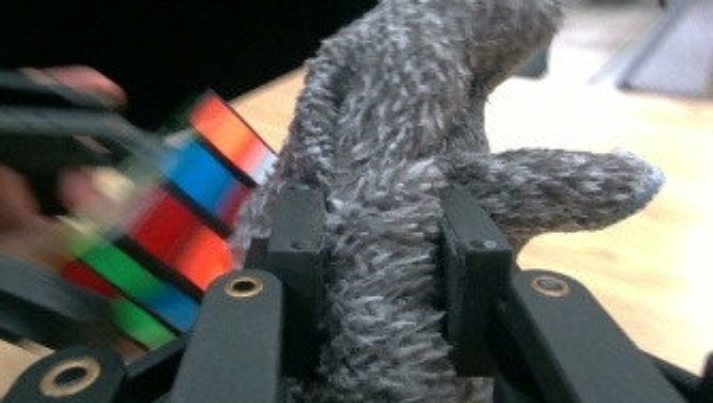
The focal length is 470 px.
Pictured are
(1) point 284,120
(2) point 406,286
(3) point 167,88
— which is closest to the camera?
(2) point 406,286

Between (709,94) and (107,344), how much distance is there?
68.93 inches

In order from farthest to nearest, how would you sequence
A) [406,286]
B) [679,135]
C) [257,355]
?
[679,135]
[406,286]
[257,355]

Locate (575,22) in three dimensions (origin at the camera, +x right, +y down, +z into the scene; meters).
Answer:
(1.308, -1.077, 2.801)

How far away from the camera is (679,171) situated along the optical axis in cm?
35.5

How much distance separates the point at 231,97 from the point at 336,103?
1261 millimetres

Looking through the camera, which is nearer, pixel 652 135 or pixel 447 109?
pixel 447 109

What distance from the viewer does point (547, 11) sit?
121 millimetres

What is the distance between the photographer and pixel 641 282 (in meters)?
0.274

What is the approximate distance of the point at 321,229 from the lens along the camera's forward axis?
82 millimetres

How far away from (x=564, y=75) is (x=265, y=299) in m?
2.362

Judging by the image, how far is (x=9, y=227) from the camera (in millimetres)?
176

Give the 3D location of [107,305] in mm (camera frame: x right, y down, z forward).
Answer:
(-63, 27, 115)

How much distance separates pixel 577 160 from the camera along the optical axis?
0.321ft

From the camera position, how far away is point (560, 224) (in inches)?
3.84

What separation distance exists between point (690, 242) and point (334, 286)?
29.7 cm

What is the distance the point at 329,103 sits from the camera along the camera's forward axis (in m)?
0.108

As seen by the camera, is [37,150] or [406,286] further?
[37,150]

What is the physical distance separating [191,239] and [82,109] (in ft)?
0.268

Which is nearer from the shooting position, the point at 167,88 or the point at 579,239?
the point at 579,239

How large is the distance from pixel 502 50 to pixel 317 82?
0.161 ft

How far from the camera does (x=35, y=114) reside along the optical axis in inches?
6.51

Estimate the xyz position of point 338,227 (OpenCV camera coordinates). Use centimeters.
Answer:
(-0.4, 0.5, 8.7)
